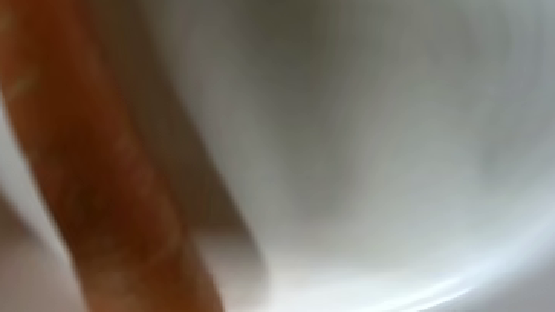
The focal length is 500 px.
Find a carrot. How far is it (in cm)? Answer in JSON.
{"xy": [146, 283], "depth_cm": 10.5}
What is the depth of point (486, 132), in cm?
11.9
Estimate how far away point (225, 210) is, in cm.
12.7
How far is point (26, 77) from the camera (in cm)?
8.5
